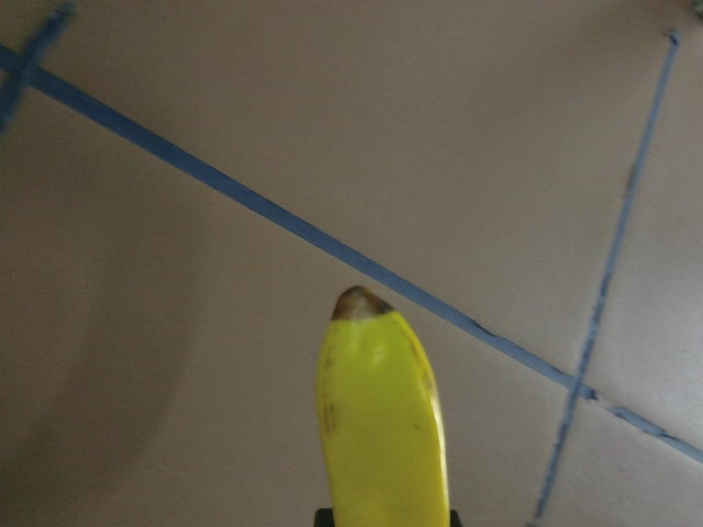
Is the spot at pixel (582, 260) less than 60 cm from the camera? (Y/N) Y
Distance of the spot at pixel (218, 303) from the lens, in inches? Approx. 10.8 in
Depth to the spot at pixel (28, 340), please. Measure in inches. Approx. 9.2 in
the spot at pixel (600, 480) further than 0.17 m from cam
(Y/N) Y
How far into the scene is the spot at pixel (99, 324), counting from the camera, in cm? Approx. 24.9 cm
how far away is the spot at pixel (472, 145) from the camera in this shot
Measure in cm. Approx. 35.8 cm
